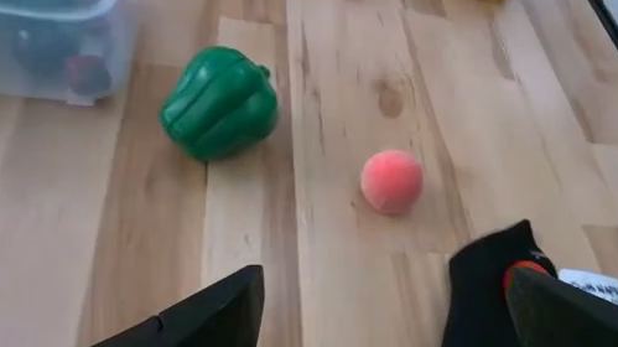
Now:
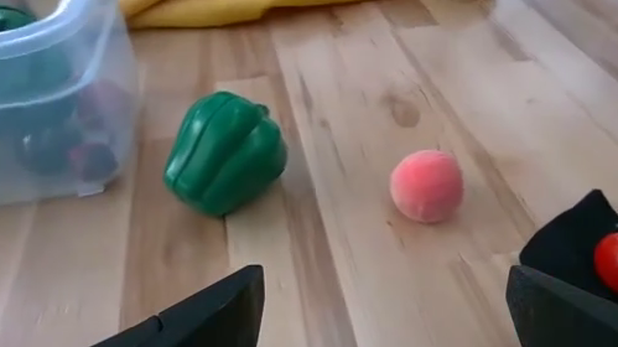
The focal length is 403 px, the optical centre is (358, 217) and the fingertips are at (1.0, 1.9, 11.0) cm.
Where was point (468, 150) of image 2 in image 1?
[436, 154]
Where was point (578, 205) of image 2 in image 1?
[509, 229]
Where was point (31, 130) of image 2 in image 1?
[29, 28]
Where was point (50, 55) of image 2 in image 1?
out of view
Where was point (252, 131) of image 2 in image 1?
[251, 96]
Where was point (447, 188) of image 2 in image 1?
[407, 190]
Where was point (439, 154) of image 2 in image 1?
[409, 158]
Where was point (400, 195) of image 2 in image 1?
[368, 184]
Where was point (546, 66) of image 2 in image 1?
[526, 91]
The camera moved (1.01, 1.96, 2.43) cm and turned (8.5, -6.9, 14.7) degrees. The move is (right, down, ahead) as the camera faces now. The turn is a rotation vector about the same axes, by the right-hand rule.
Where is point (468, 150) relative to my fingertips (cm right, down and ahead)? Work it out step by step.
In image 1: (436, 154)
Lens distortion: small
With the camera's turn undone = (436, 154) rotated by (-8.5, 6.9, -14.7) degrees = (474, 189)
Disparity in y = 189 − 150 = 39 px
Pixels from centre = 189 − 217 = -28 px
Depth = (focal length × move down − pixels from centre × move ahead) / disparity = (403 × 1.96 − (-28) × 2.43) / 39 = (789.88 − (-68.04)) / 39 = 857.92 / 39 = 22.0 cm
Right of the camera = (x − centre x) × depth / focal length = (468 − 358) × 22.0 / 403 = 6.0 cm
Down from the camera = (y − centre y) × depth / focal length = (150 − 217) × 22.0 / 403 = -3.7 cm
Offset = (right, down, depth) − fingertips = (6.0, -3.7, 22.0) − (1.0, 1.9, 11.0) = (5.0, -5.6, 11.0) cm
Between the fingers? no
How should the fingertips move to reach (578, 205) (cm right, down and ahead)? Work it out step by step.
In image 1: (509, 229)
Lens distortion: small
With the camera's turn undone = (509, 229) rotated by (-8.5, 6.9, -14.7) degrees = (574, 243)
Disparity in y = 243 − 205 = 38 px
Pixels from centre = 243 − 217 = 26 px
Depth = (focal length × move down − pixels from centre × move ahead) / disparity = (403 × 1.96 − 26 × 2.43) / 38 = (789.88 − 63.18) / 38 = 726.7 / 38 = 19.1 cm
Right of the camera ≈ 10.6 cm
Down from the camera ≈ -0.6 cm
Offset = (right, down, depth) − fingertips = (10.6, -0.6, 19.1) − (1.0, 1.9, 11.0) = (9.6, -2.5, 8.1) cm
Between the fingers? no
